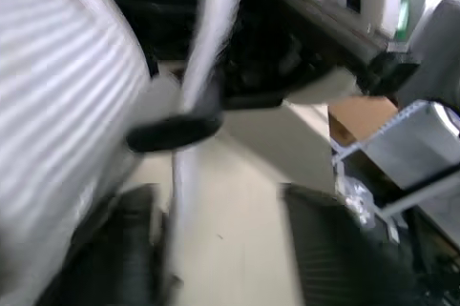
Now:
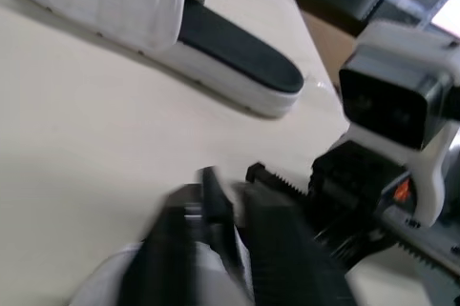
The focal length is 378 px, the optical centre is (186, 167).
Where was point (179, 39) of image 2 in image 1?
out of view
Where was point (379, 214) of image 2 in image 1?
[288, 0]
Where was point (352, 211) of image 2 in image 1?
[256, 6]
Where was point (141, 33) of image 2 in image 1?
out of view
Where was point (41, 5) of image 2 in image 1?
out of view
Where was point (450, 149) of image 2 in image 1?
[422, 12]
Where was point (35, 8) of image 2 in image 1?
out of view
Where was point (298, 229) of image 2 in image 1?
on the gripper
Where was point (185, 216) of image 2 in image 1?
on the gripper
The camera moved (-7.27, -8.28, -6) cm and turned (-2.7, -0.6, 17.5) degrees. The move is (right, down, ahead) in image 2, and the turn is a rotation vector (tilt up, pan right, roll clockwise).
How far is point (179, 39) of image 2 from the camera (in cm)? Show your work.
In image 1: out of view, so can't triangulate
Depth ≈ 29.2 cm
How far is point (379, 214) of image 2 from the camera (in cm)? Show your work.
In image 1: (288, 0)
Lens distortion: small
With the camera's turn undone = (288, 0) rotated by (2.7, 0.6, -17.5) degrees = (236, -46)
Shift in y = -46 - 214 = -260 px
Pixels from centre = -46 - 167 = -213 px
Depth = (focal length × move down - pixels from centre × move ahead) / shift = (378 × (-8.28) - (-213) × (-6)) / (-260) = (-3129.84 - 1278) / (-260) = -4407.84 / (-260) = 17.0 cm
